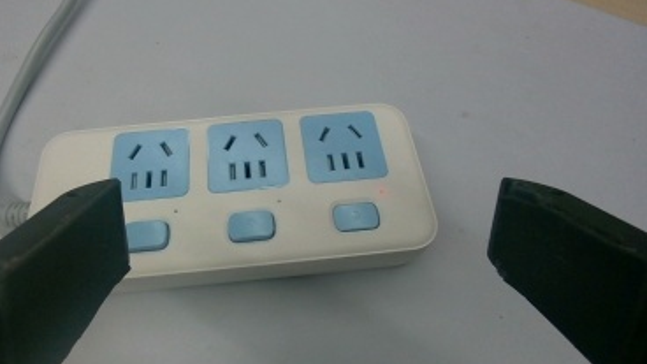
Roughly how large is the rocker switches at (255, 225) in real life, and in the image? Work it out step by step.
True size ≈ 1.9 cm
Endpoints: (227, 228), (274, 224)
Size in the image = √((274 - 227)² + (228 - 224)²) = 47 px
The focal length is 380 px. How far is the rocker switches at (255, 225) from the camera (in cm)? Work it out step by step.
Depth = focal length × true size / size in the image = 380 × 1.9 / 47 = 15.4 cm
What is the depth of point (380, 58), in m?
0.23
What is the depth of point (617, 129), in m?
0.20
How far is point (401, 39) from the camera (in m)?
0.24
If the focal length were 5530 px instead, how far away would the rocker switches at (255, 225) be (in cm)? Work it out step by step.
Depth = focal length × true size / size in the image = 5530 × 1.9 / 47 = 223.6 cm
